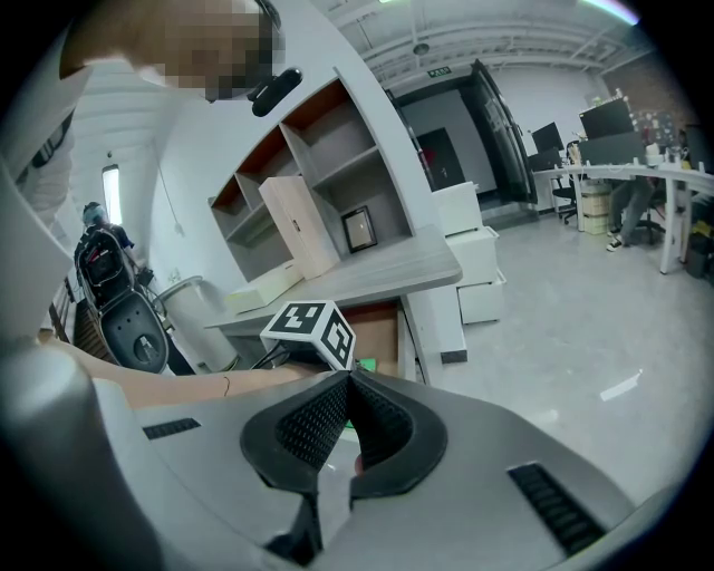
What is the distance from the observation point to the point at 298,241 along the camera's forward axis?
463 mm

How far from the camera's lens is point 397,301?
30.1 centimetres

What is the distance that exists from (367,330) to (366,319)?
0.031 meters

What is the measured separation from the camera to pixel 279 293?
48.6cm

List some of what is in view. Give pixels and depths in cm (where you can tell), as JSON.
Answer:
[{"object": "drawer", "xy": [383, 325], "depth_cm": 35.7}, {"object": "desk", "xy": [369, 269]}]

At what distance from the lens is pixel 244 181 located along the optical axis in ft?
1.940

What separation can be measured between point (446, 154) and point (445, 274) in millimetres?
5081

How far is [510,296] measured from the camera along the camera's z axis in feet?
3.129

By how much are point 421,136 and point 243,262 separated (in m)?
5.021

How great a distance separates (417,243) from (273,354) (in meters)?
0.363

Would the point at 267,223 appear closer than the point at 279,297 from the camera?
No

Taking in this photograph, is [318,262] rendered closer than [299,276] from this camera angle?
Yes

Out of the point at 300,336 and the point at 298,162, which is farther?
the point at 298,162

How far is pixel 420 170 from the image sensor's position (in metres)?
0.473

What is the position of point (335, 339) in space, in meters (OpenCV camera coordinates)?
(-0.020, 0.057, 0.173)

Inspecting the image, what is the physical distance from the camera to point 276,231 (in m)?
0.770

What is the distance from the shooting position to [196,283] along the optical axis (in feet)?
4.110

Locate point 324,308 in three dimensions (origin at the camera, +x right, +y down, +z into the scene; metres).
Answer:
(-0.034, 0.025, 0.186)
